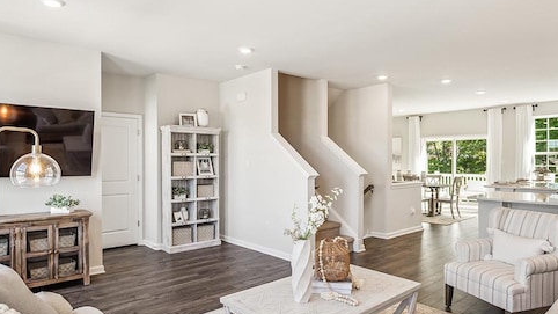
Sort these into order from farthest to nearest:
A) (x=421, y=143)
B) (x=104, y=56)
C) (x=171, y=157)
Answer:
(x=421, y=143) → (x=171, y=157) → (x=104, y=56)

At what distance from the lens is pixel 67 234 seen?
3.79 metres

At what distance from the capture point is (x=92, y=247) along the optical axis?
13.8 ft

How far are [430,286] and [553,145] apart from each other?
6.84 m

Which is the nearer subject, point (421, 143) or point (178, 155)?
point (178, 155)

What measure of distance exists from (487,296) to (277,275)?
2162mm

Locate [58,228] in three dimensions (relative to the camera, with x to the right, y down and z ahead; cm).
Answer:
(-226, 74, 369)

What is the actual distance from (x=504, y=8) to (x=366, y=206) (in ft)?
13.4

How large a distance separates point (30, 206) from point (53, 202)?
0.26 meters

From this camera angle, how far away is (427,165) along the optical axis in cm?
1095

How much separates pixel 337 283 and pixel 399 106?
24.4 ft

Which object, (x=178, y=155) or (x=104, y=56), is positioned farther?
(x=178, y=155)

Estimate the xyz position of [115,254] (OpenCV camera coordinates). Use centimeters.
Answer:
(-234, 139, 516)

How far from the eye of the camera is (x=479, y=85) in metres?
6.49

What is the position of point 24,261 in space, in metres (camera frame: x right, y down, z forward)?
(-2.46, 1.01, 3.48)

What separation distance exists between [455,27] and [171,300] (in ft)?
12.4

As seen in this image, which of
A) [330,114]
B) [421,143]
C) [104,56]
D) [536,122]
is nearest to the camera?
[104,56]

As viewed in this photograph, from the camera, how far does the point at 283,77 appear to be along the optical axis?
6246mm

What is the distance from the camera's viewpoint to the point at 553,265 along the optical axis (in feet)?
9.38

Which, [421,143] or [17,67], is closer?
[17,67]

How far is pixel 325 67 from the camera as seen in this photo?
203 inches

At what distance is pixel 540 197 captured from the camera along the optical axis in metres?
4.55

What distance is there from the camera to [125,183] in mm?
5614
